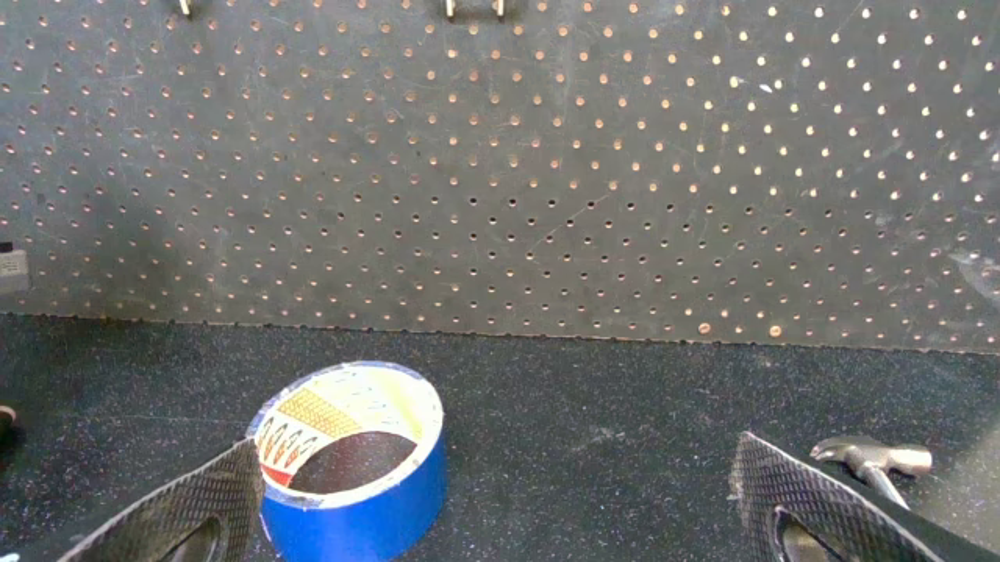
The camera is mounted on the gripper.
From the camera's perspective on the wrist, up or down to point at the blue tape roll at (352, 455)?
down
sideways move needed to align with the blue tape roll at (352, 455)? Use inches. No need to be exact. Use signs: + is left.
3
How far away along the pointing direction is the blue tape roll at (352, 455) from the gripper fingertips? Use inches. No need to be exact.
5
